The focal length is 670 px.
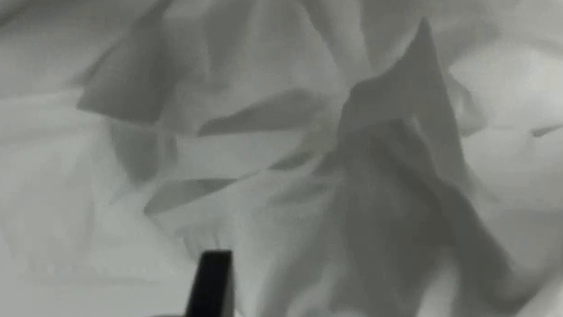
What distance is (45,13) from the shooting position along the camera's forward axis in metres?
0.228

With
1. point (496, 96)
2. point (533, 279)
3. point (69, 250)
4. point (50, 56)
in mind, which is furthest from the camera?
point (69, 250)

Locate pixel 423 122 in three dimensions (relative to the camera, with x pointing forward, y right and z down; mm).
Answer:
(212, 45, -11)

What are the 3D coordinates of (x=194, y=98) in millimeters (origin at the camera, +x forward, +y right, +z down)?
(220, -28, -19)

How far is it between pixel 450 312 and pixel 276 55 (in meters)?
0.095

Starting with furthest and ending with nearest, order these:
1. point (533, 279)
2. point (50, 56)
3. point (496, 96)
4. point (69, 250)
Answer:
point (69, 250)
point (50, 56)
point (496, 96)
point (533, 279)

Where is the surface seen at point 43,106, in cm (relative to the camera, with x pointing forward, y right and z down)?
(24.3, -8.5, -1.8)

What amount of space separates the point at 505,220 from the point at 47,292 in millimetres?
205

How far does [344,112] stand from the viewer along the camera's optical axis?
8.72 inches

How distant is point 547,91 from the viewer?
0.208m

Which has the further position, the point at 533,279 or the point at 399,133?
the point at 399,133

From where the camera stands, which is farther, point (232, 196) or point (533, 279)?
point (232, 196)

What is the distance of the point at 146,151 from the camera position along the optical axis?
0.793 ft

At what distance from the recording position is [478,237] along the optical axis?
0.192 metres

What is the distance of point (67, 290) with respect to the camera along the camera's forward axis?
301 millimetres

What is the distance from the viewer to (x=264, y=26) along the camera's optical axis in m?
0.214

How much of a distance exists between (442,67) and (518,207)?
0.049 metres

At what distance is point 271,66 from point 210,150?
0.035 meters

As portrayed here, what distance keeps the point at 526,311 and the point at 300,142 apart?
3.48 inches

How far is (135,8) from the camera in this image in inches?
8.80

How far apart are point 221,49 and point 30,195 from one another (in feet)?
0.354

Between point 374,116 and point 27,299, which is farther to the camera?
point 27,299

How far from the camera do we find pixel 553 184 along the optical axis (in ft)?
0.694
